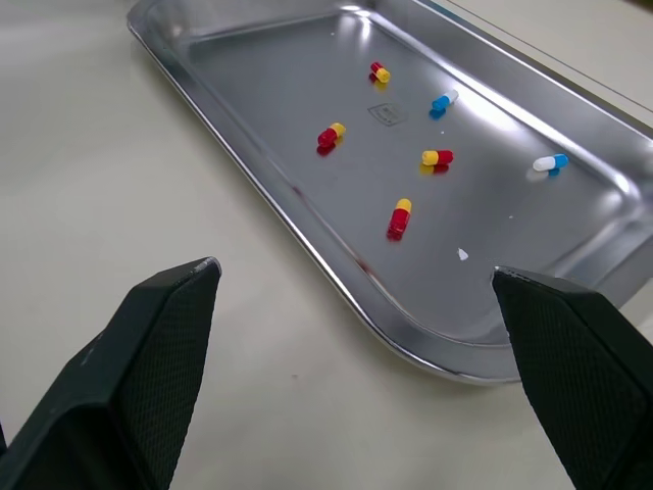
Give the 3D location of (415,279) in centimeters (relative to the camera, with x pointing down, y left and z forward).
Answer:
(1.4, -3.8, 17.3)

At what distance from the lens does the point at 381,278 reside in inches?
6.74

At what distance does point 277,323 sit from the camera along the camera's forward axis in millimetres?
155

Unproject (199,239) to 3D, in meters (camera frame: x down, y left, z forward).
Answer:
(-0.003, 0.056, 0.175)

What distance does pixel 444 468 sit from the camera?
0.127 metres

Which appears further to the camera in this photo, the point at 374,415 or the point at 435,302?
the point at 435,302

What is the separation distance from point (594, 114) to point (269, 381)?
23.7 centimetres

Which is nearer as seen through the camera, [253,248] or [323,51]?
[253,248]

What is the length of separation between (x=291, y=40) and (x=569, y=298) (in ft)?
0.911

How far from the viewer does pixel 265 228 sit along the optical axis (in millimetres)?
183

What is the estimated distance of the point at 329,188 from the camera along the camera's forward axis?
20.2 cm

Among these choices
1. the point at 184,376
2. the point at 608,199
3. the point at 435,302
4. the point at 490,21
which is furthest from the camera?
the point at 490,21

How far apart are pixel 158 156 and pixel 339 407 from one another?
0.498 feet

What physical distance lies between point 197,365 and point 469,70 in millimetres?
279

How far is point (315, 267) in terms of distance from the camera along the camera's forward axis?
173 mm

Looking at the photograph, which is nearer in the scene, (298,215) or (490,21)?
(298,215)

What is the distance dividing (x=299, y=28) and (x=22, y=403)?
28.9 centimetres

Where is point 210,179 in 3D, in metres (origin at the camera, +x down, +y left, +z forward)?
(-0.034, 0.058, 0.198)

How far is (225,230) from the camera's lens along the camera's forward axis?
0.591 ft

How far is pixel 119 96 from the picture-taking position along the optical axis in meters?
0.231

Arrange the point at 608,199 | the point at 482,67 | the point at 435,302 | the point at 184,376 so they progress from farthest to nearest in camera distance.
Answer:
the point at 482,67 → the point at 608,199 → the point at 435,302 → the point at 184,376

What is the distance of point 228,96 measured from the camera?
0.239 m

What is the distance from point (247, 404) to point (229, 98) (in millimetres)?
179
